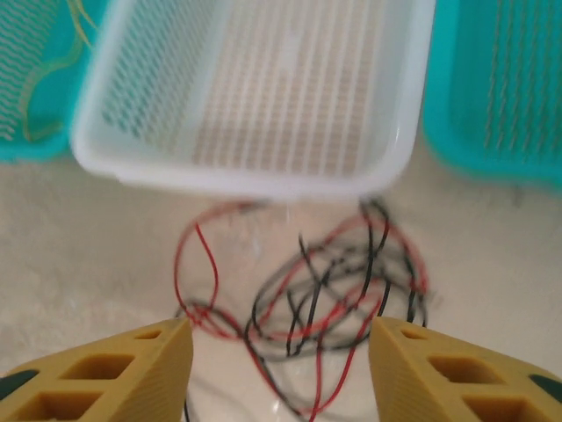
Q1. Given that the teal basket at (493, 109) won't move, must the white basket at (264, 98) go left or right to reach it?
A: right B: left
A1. A: right

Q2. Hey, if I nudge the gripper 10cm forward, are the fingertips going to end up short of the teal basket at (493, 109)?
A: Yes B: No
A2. A: Yes

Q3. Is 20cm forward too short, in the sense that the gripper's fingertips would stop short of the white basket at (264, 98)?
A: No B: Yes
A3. B: Yes

